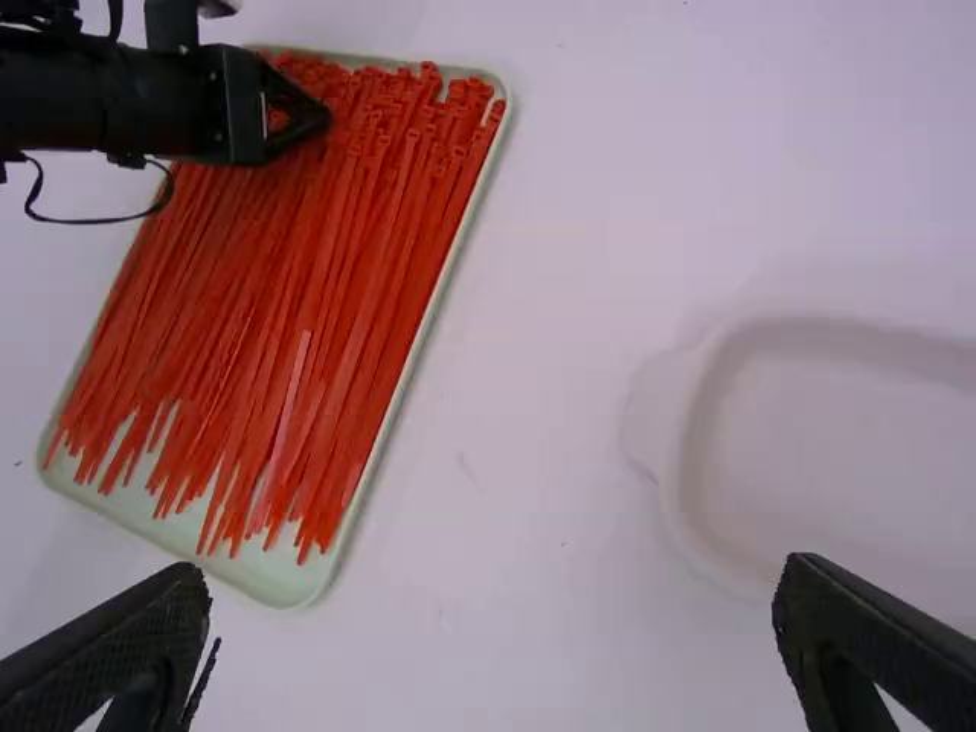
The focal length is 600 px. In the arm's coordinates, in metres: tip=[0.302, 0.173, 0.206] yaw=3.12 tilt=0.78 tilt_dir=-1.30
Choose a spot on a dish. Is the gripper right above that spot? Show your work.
Dish: at (824, 443)
Going straight down, the gripper lands at: (621, 562)
Gap right in the image ~ 0.107 m
Gap up in the image ~ 0.057 m
Image right, in the arm's axes = (cos(yaw), sin(yaw)) = (cos(3.12), sin(3.12)) = (-1.000, 0.022)
Image up, in the arm's axes = (-sin(yaw), cos(yaw)) = (-0.022, -1.000)
Move = gap right * image right + gap up * image up = 0.107 * (-1.000, 0.022) + 0.057 * (-0.022, -1.000) = (-0.108, -0.055) m
Goal = tip + move = (0.302, 0.173) + (-0.108, -0.055) = (0.194, 0.118) m
Distance to move = sqrt((-0.108)**2 + (-0.055)**2) = 0.121 m
Lined up (within 0.02 m)? 0.121 >= 0.02, so no
